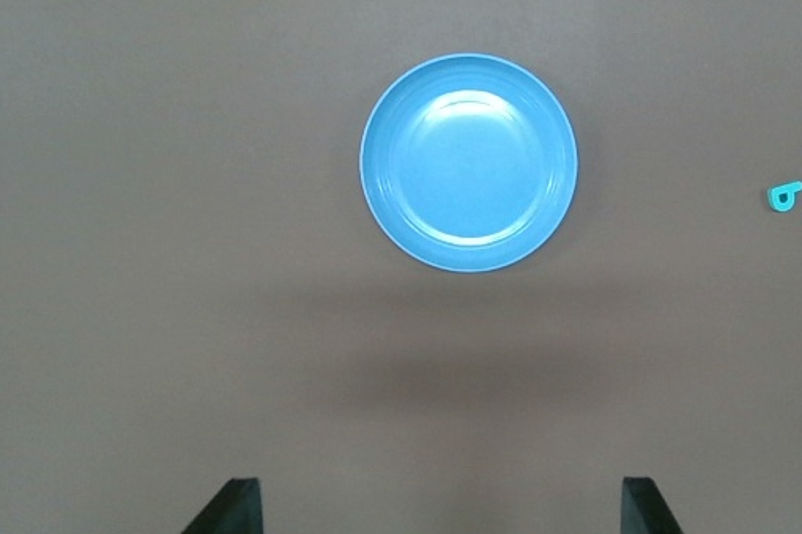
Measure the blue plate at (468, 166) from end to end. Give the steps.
Actual size: about 19.8 cm
Opposite edges: (419, 65), (517, 261)
Apparent size = sqrt((517 - 419)^2 + (261 - 65)^2) = 219 px
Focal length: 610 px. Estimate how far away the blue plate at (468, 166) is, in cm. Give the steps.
Distance = focal length * actual size / apparent size = 610 * 19.8 / 219 = 55.2 cm
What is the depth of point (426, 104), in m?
0.560
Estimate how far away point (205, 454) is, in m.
0.636
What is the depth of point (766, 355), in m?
0.625
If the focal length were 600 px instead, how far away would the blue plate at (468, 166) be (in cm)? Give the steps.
Distance = focal length * actual size / apparent size = 600 * 19.8 / 219 = 54.2 cm
